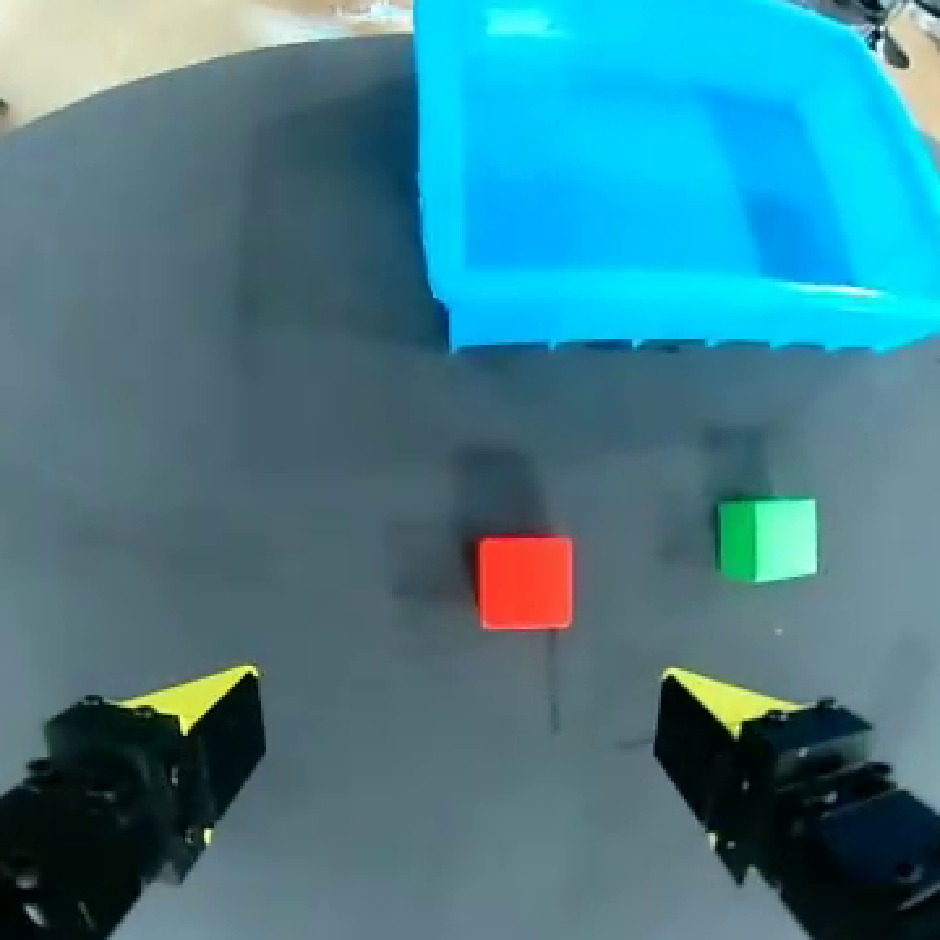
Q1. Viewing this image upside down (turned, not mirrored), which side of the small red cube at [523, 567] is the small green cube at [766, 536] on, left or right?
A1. left

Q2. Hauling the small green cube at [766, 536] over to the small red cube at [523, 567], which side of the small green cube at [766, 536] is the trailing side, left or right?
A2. right

